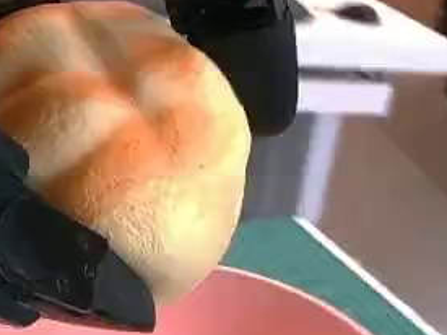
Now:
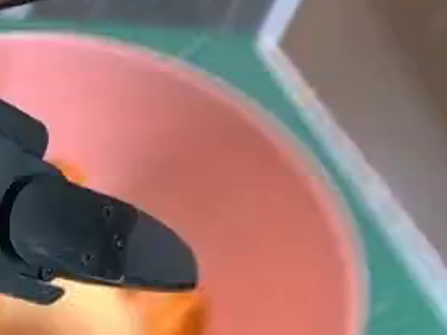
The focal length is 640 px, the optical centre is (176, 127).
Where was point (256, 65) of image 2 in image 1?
[303, 247]
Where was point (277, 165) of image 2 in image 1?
out of view
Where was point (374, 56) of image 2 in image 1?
[420, 199]
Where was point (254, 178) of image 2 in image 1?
out of view
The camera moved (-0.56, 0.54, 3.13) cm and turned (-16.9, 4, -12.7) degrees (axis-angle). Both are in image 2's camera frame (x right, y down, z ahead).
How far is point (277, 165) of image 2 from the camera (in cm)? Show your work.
Match in image 1: out of view, so can't triangulate
Depth by eye: about 29.0 cm
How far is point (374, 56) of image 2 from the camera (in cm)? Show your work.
Match in image 1: (420, 199)
Lens distortion: small
With the camera's turn undone = (420, 199) rotated by (16.9, -4, 12.7) degrees = (369, 57)
Shift in x = 369 - 374 = -5 px, too small to triangulate
Depth by eye: about 229.2 cm
